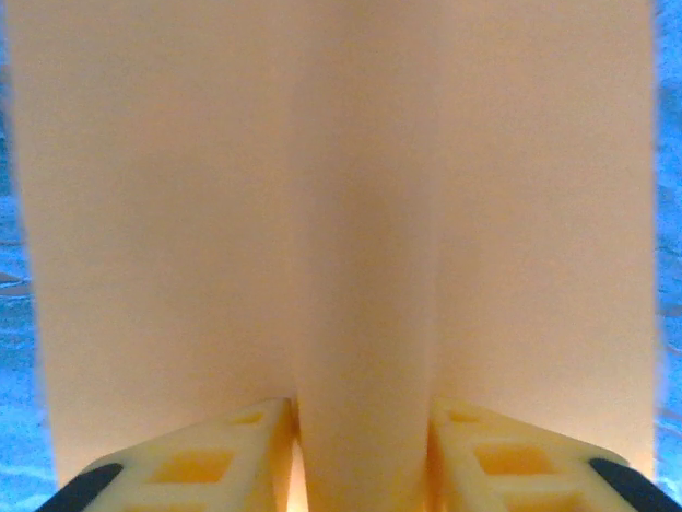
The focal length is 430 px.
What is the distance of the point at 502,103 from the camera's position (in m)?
0.089

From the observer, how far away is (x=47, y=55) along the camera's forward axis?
8.2 centimetres

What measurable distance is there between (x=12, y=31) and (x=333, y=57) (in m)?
0.060

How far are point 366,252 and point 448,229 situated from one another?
2.0cm

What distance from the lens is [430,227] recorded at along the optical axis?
0.093 metres

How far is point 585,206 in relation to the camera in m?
0.095

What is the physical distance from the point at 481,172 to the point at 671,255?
2.01 inches

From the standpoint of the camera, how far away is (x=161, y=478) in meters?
0.063

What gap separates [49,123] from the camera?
84 millimetres

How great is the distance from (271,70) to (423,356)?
0.068 m

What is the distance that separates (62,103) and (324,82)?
0.169 ft

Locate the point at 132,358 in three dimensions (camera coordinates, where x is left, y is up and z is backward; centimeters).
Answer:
(4.7, -2.3, -9.7)

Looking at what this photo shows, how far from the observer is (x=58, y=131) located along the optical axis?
3.34 inches

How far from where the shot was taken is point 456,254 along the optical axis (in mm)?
95

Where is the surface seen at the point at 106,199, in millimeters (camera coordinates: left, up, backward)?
(48, 12, -88)

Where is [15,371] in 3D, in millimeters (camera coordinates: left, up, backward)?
(73, -26, -96)

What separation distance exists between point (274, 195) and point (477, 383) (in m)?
0.065

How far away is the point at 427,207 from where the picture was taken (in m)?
0.092
